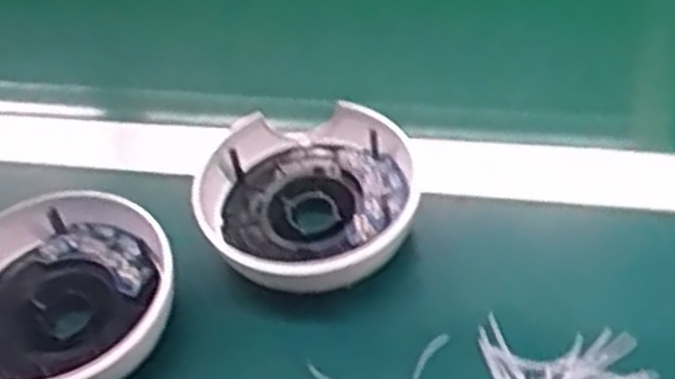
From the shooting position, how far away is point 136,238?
467mm

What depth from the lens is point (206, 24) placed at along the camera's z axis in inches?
50.60

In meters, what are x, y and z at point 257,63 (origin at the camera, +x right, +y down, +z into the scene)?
(-0.122, -0.191, 1.385)

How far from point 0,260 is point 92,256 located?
0.167ft

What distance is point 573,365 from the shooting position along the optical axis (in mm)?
431

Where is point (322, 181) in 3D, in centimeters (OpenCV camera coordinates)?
(-0.8, -0.5, 50.8)

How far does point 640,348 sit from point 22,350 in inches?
11.94

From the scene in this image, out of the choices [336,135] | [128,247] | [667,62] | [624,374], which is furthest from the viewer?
[667,62]

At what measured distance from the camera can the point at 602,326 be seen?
445 millimetres

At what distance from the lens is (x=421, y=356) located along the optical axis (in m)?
0.445

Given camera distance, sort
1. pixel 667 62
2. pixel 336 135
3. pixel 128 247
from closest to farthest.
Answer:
pixel 128 247 → pixel 336 135 → pixel 667 62

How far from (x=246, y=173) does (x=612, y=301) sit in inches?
8.27

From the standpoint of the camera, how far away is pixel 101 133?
57.5 centimetres

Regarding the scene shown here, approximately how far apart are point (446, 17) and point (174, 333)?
89.8cm

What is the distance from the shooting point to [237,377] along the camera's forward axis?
446 millimetres

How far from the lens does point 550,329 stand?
1.460ft

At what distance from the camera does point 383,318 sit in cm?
46.2

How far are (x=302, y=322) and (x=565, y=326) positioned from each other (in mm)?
131

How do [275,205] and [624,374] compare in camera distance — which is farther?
[275,205]

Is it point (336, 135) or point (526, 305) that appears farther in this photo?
point (336, 135)

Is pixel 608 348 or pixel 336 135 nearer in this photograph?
pixel 608 348

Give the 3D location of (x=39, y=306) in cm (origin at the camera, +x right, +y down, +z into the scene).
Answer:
(-15.2, 6.0, 46.8)

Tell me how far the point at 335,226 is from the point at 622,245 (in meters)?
0.151
